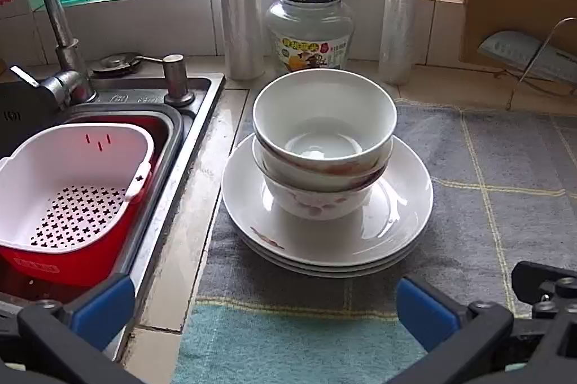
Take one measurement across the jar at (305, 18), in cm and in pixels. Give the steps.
Actual size ~ 10.7 cm
Edge pixels: (264, 21), (348, 16)
Size in the image = sqrt((348 - 264)**2 + (21 - 16)**2) = 84 px
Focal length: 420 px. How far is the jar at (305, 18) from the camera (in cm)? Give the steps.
Depth = focal length * actual size / size in the image = 420 * 10.7 / 84 = 53.5 cm
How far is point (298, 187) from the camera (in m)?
0.31
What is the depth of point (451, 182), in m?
0.41
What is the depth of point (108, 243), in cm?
37.2
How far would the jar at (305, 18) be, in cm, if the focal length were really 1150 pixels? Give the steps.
Depth = focal length * actual size / size in the image = 1150 * 10.7 / 84 = 146.5 cm
